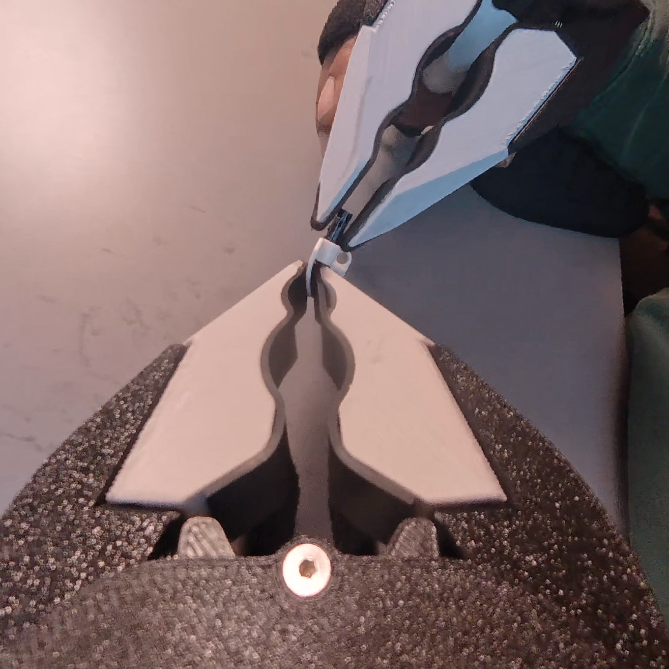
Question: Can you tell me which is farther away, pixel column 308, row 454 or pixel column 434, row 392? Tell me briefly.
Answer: Pixel column 308, row 454.

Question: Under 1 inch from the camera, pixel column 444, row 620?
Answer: no

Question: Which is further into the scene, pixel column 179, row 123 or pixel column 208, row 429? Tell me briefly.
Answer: The farther one is pixel column 179, row 123.

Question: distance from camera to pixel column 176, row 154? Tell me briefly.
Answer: 7.4 inches.

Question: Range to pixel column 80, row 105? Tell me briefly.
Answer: Its depth is about 6.9 inches.

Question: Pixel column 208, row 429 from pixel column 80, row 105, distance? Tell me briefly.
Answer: Somewhere around 7.1 inches.

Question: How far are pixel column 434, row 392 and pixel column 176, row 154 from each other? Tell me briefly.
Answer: It comes to 6.7 inches.

